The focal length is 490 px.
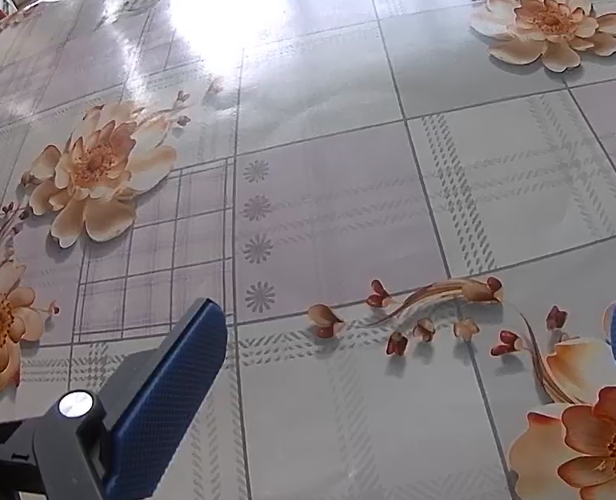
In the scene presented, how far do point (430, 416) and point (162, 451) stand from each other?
0.402 feet

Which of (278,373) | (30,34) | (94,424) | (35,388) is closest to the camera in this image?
(94,424)

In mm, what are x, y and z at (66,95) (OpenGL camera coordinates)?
(-207, 115, -359)

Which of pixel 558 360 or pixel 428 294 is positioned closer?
pixel 558 360

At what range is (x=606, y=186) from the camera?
8.20 inches

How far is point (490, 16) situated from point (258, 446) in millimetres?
294

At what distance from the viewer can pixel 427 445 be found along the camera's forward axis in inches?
6.94

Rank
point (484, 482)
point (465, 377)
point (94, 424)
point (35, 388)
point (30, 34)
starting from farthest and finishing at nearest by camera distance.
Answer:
point (30, 34) → point (35, 388) → point (465, 377) → point (484, 482) → point (94, 424)

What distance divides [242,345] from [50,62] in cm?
35.3

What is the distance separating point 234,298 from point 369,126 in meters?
0.119

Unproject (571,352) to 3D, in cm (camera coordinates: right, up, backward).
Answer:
(10.3, -4.5, -17.6)

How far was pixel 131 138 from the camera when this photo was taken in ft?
1.014

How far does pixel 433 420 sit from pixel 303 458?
0.054 m

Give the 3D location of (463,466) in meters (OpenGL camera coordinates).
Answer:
(0.054, -0.085, -0.168)

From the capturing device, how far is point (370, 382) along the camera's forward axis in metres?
0.196

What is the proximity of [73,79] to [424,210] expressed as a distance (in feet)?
1.048

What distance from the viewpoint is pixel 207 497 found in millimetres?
186

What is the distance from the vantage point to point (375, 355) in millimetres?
201

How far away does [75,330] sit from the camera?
24.5cm

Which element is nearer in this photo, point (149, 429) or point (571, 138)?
point (149, 429)

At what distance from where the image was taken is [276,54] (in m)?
0.315

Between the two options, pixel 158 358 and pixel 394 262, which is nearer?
pixel 158 358

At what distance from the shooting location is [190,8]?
0.377 meters
